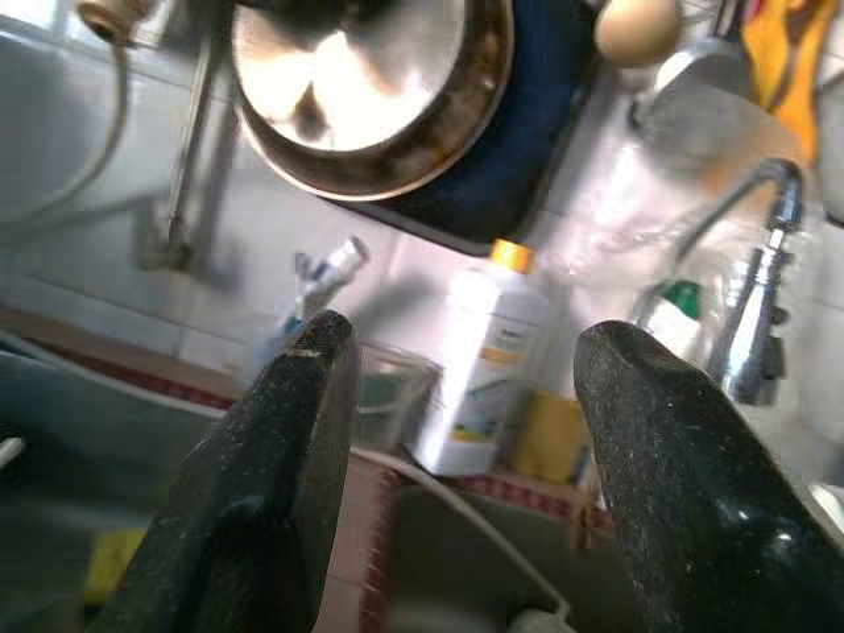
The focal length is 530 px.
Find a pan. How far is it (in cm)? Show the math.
Position in the image: (371, 79)
Endpoints: (241, 101), (499, 101)
Size in the image = 499 - 241 = 258 px
Physical size: about 24.0 cm
Depth = focal length * physical size / size in the image = 530 * 24.0 / 258 = 49.3 cm
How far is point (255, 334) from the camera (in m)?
0.52
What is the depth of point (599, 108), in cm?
55.6
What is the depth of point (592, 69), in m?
0.51
